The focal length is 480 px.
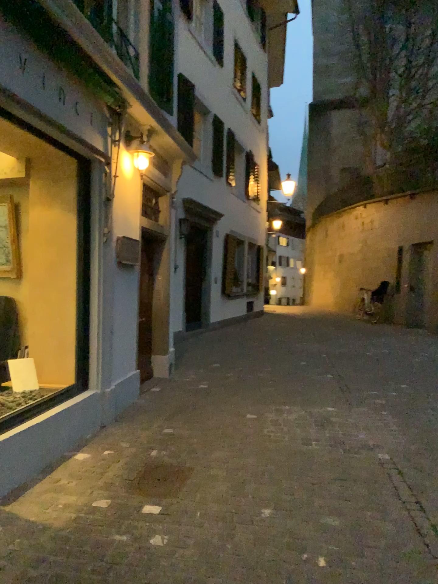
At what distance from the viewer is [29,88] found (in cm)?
306

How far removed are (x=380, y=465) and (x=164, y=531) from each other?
1.85m

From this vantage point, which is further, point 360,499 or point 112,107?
point 112,107

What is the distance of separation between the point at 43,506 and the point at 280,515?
4.57ft

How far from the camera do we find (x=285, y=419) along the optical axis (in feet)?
15.5

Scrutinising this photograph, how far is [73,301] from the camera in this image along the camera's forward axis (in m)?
4.30

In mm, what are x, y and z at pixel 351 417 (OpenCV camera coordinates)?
(1335, 1321, 4852)

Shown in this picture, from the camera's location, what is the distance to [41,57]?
124 inches

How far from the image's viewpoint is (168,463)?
3.56 m

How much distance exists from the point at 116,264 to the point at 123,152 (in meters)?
1.12

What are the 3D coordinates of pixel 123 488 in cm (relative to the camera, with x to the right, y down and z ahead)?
(-61, 130, 312)

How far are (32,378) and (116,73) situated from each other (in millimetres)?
2766

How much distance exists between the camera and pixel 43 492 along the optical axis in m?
3.01

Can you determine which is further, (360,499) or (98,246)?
(98,246)

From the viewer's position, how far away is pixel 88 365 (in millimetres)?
4305

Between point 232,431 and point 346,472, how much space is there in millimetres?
1156

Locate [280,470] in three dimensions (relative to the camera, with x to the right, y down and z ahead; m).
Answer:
(0.45, 1.33, 3.51)

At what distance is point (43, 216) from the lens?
14.5 feet

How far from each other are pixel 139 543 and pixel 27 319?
2.82 metres

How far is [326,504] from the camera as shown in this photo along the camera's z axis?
300 centimetres
